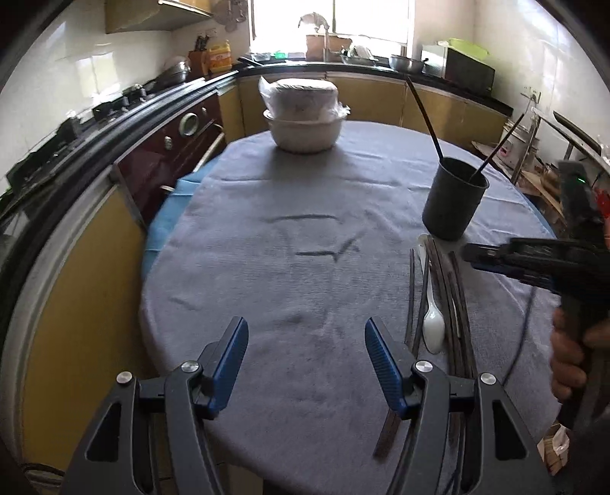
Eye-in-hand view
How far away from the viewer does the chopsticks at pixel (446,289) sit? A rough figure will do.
25 cm
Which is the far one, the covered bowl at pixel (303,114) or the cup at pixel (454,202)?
the covered bowl
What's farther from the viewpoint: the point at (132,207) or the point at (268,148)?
the point at (268,148)
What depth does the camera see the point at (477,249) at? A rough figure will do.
18 cm
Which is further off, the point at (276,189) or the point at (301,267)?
the point at (276,189)
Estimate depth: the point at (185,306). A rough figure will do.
24 cm
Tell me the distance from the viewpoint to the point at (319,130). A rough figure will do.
41 cm
